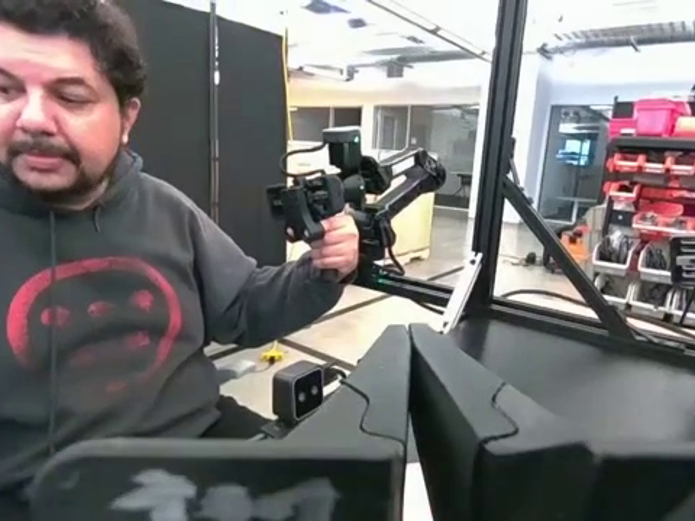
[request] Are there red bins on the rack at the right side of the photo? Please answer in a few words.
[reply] Yes, there are red bins.
[request] How far is the person located at <67, 275> located from point <326, 285>? Report lengths in m. No need to be exact.
[reply] 0.3
[request] What depth would a depth sensor at the camera report for point <116, 204>? Report lengths in m. No need to be exact.
[reply] 0.6
[request] Please identify which of point <161, 54> and point <232, 148> is nearest the camera.
[reply] point <161, 54>
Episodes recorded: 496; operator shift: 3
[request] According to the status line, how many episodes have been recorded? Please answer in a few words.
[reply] 496 episodes
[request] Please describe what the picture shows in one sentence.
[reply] A man with dark hair and a beard, dressed in a dark grey hooded sweatshirt with a red face design, holds part of a black robotic arm in a workshop, with black gripper jaws in the foreground and a rack of red bins to the right.
[request] I'd like the distance from the camera to the person located at <67, 275>. Report lengths in m. No need to be exact.
[reply] 0.6
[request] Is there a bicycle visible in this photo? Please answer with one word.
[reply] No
